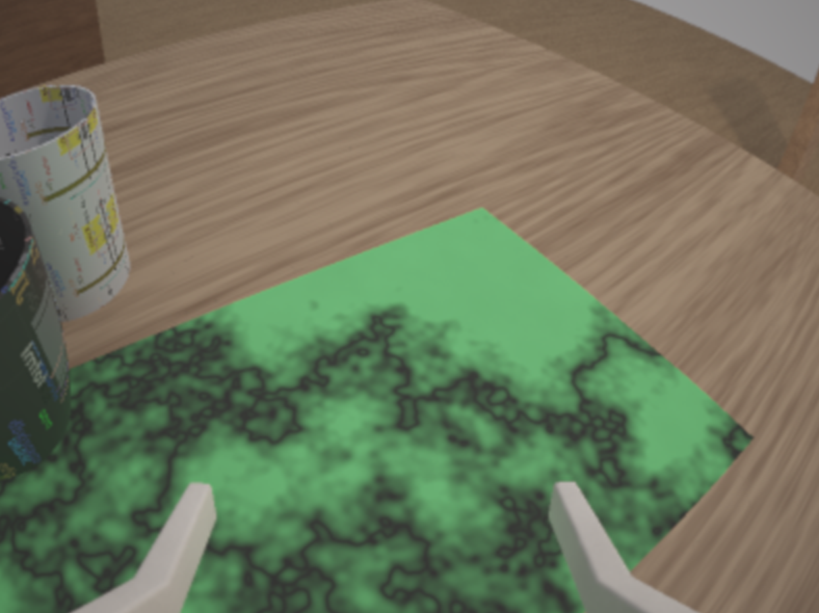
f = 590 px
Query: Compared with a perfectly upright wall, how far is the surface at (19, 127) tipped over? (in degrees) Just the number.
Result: 1
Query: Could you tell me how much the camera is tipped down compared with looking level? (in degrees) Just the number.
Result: 44
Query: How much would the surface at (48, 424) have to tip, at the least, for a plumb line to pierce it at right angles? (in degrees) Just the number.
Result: 75
